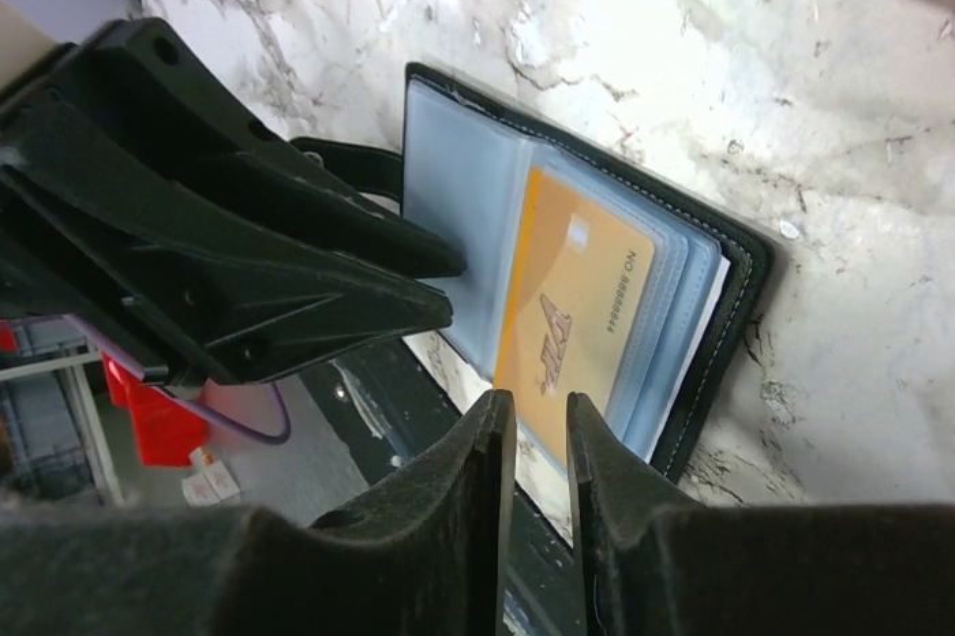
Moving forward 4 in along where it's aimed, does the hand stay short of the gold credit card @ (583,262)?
no
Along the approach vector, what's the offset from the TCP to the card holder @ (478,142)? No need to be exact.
Roughly 3 in ahead of the tips.
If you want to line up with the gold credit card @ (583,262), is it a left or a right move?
From what I can see, right.
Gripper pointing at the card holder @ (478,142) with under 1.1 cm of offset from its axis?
no
